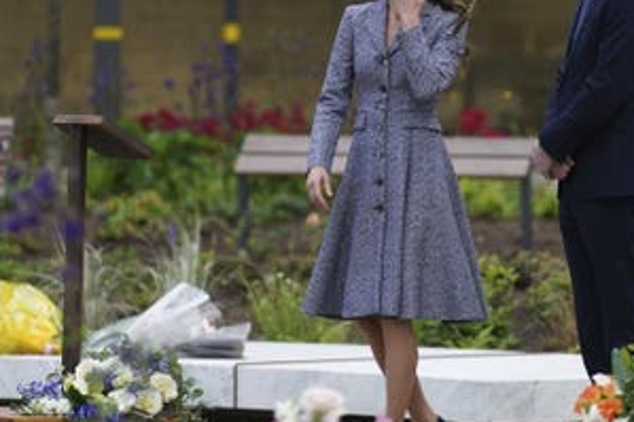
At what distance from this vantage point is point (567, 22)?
2182 inches

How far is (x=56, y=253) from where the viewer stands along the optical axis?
26.4m

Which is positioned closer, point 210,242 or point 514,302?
point 514,302

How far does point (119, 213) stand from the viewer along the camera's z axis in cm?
3089

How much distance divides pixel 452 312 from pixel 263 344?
537 centimetres

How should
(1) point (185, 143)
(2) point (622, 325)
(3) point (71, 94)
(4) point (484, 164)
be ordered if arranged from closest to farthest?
(2) point (622, 325) < (4) point (484, 164) < (1) point (185, 143) < (3) point (71, 94)

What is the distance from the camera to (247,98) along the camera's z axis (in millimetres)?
53153

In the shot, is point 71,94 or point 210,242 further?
point 71,94

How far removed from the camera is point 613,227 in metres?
16.4

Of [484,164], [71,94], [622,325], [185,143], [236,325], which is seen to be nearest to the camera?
[622,325]

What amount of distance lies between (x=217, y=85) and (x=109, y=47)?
184 inches

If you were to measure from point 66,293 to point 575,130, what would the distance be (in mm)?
1512

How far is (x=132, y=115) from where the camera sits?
5188 cm

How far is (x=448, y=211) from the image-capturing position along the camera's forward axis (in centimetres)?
1669

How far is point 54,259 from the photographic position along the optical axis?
2619cm

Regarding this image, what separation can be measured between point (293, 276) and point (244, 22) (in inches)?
1108

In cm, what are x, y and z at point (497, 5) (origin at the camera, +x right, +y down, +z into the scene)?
(175, -200, 5553)

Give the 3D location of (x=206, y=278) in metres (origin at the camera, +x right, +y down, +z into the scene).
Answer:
(-0.48, 0.29, 24.85)

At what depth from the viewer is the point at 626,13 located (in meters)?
16.2

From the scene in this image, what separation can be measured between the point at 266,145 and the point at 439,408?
33.8 ft

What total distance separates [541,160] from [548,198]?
18.2m

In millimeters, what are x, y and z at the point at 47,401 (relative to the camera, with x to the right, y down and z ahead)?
(-787, 557, 16733)

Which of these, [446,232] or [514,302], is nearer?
[446,232]
